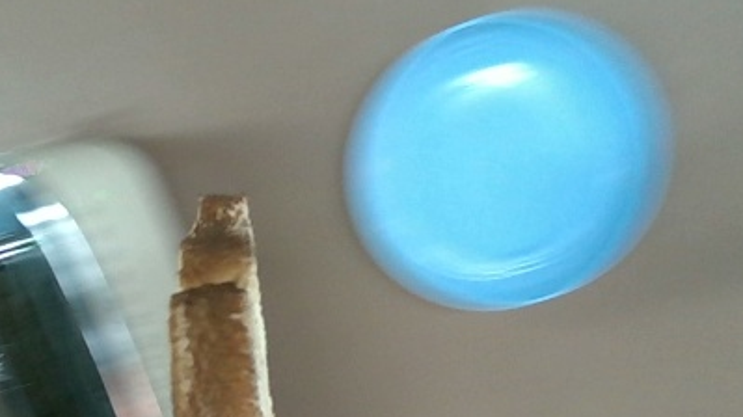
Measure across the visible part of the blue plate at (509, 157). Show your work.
True size: about 19.9 cm
Edge pixels: (507, 13), (507, 308)
Size in the image = 308 - 13 = 295 px
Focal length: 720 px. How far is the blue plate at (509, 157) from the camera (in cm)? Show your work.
Depth = focal length * true size / size in the image = 720 * 19.9 / 295 = 48.6 cm
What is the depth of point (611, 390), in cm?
54.4
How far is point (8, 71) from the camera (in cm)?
52.0
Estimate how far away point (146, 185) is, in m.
0.506
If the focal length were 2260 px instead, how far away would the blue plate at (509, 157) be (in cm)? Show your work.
Depth = focal length * true size / size in the image = 2260 * 19.9 / 295 = 152.5 cm
